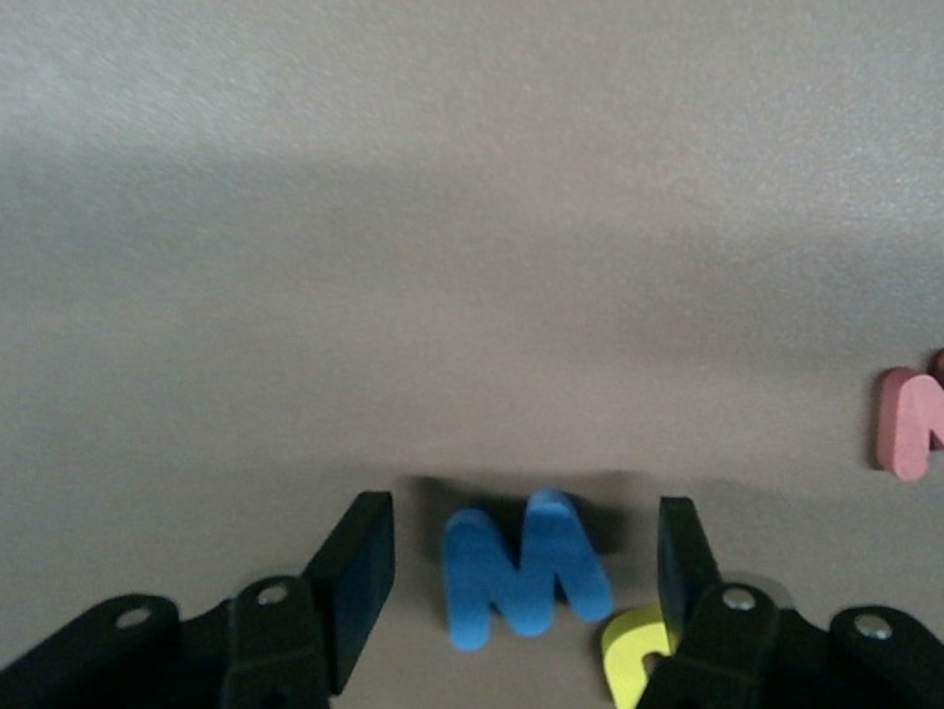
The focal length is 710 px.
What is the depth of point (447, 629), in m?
0.170
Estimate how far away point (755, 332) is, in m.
0.164
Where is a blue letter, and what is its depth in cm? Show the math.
Pixel: (483, 576)
Opposite edges: (445, 586), (594, 549)
Apparent size = √((594 − 445)² + (586 − 549)²) = 154 px
Actual size ≈ 3.5 cm
Distance from the camera = focal length × actual size / apparent size = 710 × 3.5 / 154 = 16.1 cm
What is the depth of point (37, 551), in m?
0.164
